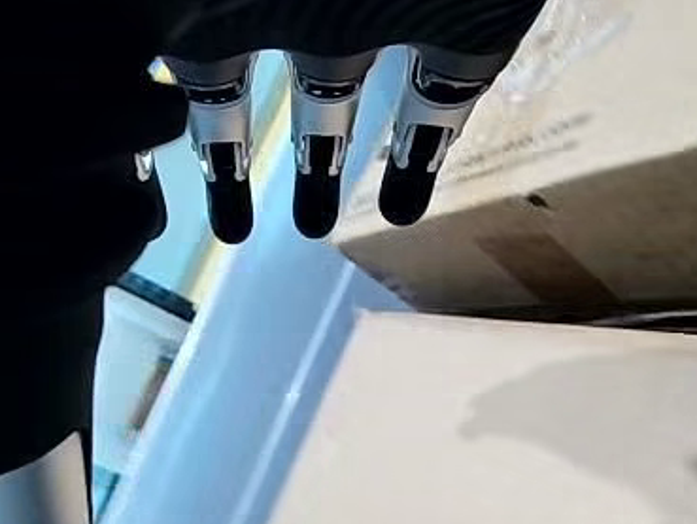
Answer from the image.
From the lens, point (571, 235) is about 0.24 metres away.
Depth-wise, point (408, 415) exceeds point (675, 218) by 0.09 metres.
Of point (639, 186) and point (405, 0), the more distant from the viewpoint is point (639, 186).
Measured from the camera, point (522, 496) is 0.22 metres away.
